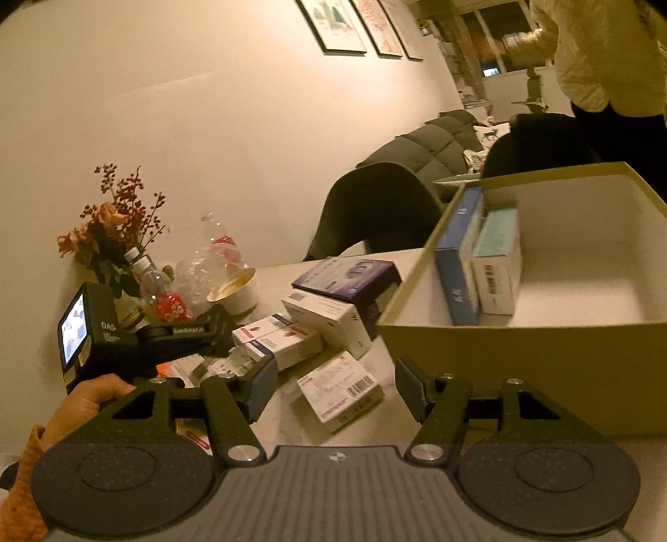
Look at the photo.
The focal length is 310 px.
Would pixel (312, 60) be more than 1800 millimeters from the camera in this shot?
no
At what distance from the camera does pixel (272, 33) appear in millimetres? Number only.
1010
How far is pixel (531, 355) from where the picture was taken in millimetres? Number only.
148
Say how far pixel (487, 85) is from pixel (312, 60). I need it in millimetres. Number only.
3464
Less than 5400 millimeters between the lens and pixel (487, 85)?
yes
Need to know the nearer one: pixel (199, 197) or pixel (428, 37).
pixel (199, 197)
How far off is pixel (352, 292) from whoever took this picture in millimetres? Number only.
361
Pixel (531, 355) and pixel (428, 37): distance in millimetres? Number only.
4089
